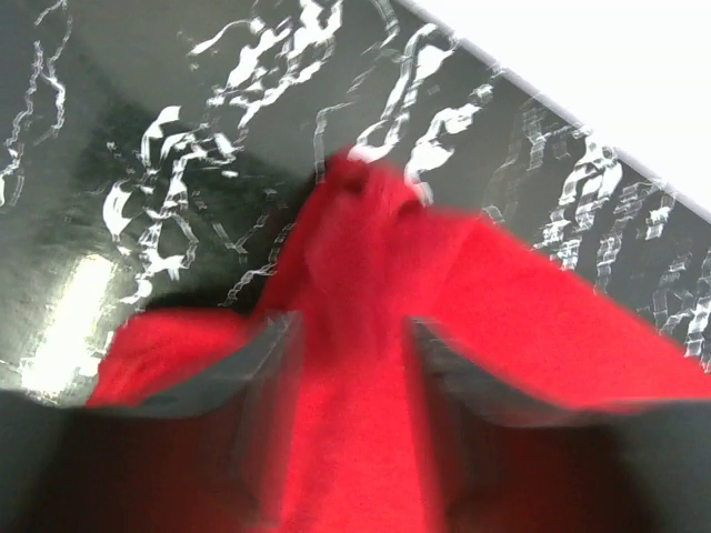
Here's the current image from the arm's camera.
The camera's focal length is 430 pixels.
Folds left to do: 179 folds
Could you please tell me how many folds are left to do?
There are 179 folds left to do.

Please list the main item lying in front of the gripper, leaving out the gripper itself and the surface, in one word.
Cloth

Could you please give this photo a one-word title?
Crimson

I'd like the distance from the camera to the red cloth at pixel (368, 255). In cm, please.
25.9 cm

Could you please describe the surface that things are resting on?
Dark and shiny, with white marbled streaks

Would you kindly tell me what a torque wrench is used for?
Tightening bolts to a set torque

